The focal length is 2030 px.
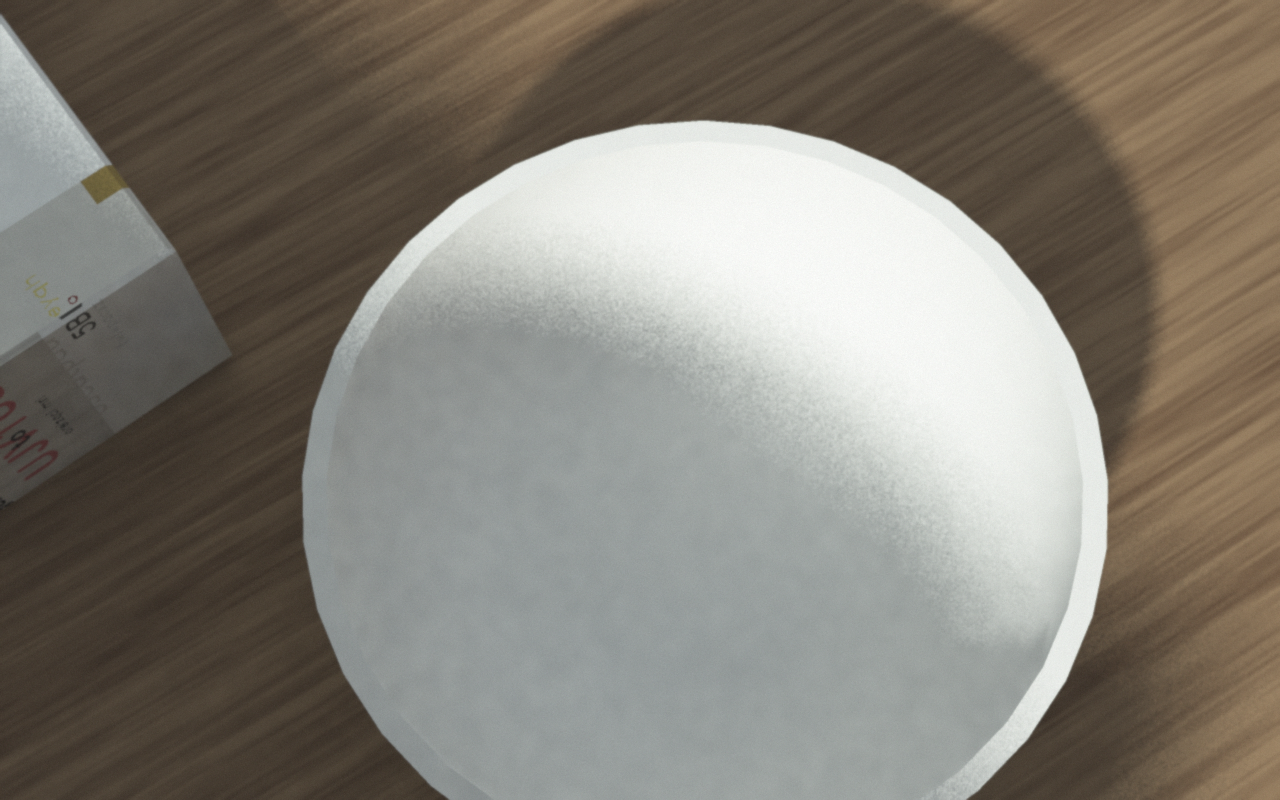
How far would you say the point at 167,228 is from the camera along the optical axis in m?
0.30

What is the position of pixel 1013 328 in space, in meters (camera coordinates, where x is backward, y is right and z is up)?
(-0.260, 0.048, 0.009)

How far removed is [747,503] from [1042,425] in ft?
0.14

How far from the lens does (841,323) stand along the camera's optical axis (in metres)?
0.28

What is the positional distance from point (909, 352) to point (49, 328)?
113 mm

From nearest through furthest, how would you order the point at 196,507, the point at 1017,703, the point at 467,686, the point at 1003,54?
the point at 1017,703, the point at 467,686, the point at 196,507, the point at 1003,54

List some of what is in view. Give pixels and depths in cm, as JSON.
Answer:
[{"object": "bowl", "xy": [704, 482], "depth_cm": 27.9}]

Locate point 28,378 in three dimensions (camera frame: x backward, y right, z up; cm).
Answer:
(-25.8, -7.8, 0.3)

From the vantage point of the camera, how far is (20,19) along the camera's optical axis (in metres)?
0.31

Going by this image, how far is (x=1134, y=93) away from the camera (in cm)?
30.4

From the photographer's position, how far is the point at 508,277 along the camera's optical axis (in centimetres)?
27.4

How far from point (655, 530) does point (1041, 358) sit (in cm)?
5.8

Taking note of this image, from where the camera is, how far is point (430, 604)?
265 mm

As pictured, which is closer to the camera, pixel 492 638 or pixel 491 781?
pixel 491 781

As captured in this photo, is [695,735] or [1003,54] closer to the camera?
[695,735]

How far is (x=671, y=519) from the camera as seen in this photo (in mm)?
277

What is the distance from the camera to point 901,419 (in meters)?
0.28

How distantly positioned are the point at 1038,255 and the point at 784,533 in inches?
2.27
